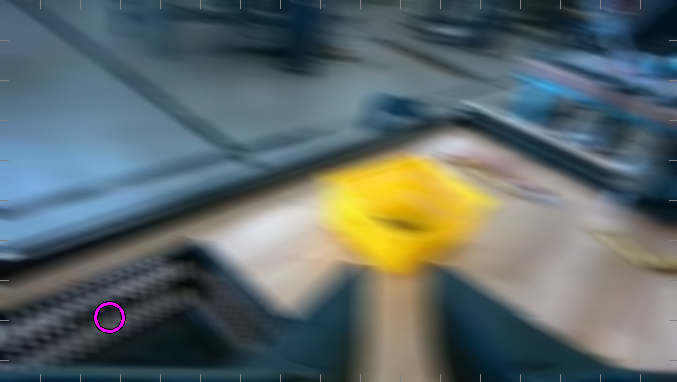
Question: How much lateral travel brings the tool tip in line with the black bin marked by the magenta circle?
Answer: left by 0.176 m

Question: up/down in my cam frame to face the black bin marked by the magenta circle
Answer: down

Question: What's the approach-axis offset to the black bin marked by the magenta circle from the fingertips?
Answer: 0.142 m

